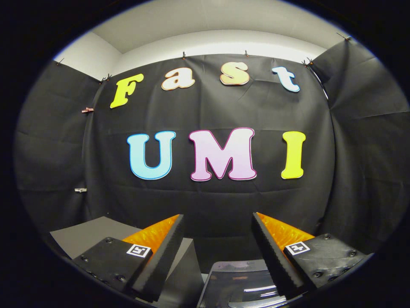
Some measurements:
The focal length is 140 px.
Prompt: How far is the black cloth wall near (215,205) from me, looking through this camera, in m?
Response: Depth: 0.717 meters.

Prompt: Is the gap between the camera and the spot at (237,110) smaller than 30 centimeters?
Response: no

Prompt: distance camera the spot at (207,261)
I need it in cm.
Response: Roughly 69.3 centimeters.

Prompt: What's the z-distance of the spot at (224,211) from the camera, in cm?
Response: 71.0 centimeters or so.

